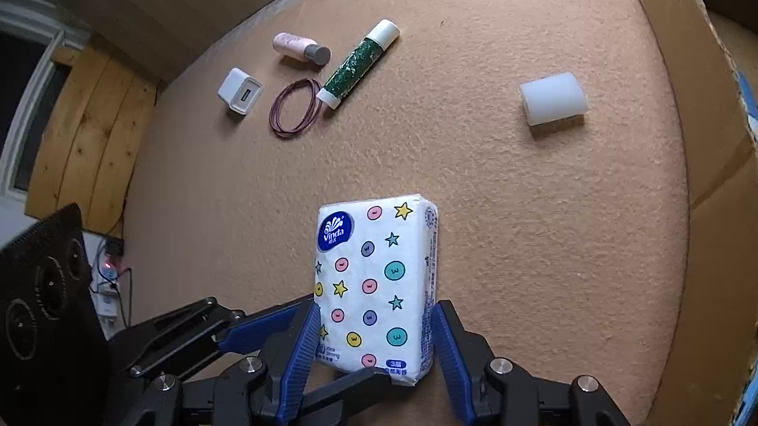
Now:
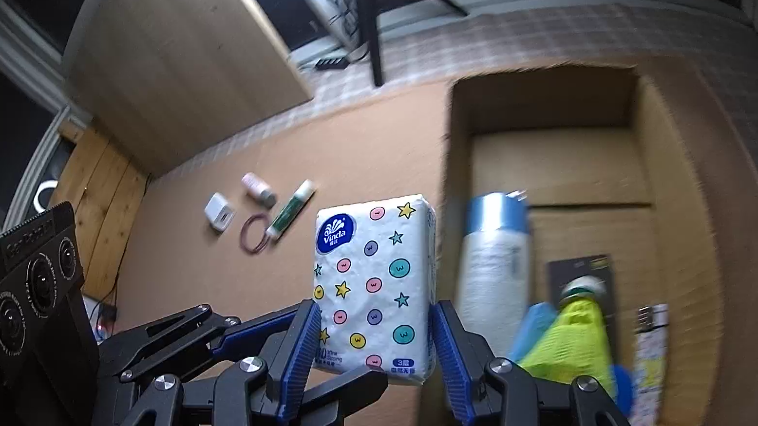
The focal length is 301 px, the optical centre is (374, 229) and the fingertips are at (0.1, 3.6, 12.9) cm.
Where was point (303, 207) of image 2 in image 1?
[379, 58]
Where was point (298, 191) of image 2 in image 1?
[370, 34]
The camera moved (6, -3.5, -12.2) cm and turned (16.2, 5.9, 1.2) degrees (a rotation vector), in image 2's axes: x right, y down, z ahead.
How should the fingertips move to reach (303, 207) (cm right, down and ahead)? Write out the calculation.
Same point in image 1: (379, 58)
Lens distortion: too large to triangulate
Estimated depth ≈ 32.2 cm
Right of the camera ≈ -7.8 cm
Down from the camera ≈ -2.3 cm
Offset = (right, down, depth) - fingertips = (-7.8, -2.3, 32.2) - (0.1, 3.6, 12.9) = (-7.9, -5.9, 19.3) cm
Would closing now pinch that exact spot? no
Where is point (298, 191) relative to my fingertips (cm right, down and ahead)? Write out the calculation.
Same point in image 1: (370, 34)
Lens distortion: too large to triangulate
Estimated depth ≈ 31.4 cm
Right of the camera ≈ -8.1 cm
Down from the camera ≈ -4.1 cm
Offset = (right, down, depth) - fingertips = (-8.1, -4.1, 31.4) - (0.1, 3.6, 12.9) = (-8.2, -7.7, 18.5) cm
Would closing now pinch that exact spot? no
